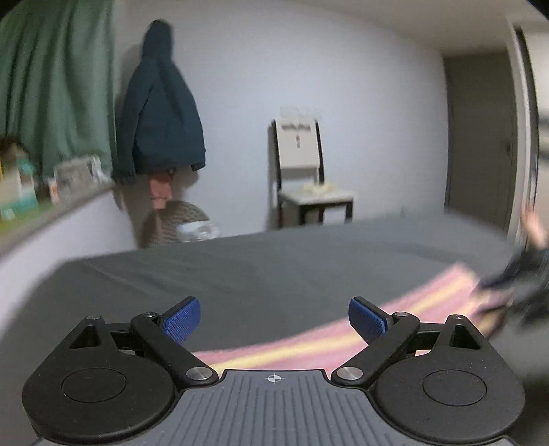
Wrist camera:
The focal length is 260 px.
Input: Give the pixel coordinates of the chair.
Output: (x=309, y=178)
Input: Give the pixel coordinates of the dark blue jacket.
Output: (x=161, y=106)
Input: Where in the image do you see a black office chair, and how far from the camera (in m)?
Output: I don't see a black office chair.
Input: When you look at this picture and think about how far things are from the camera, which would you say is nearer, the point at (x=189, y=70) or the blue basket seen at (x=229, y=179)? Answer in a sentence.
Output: I can't spot any blue basket.
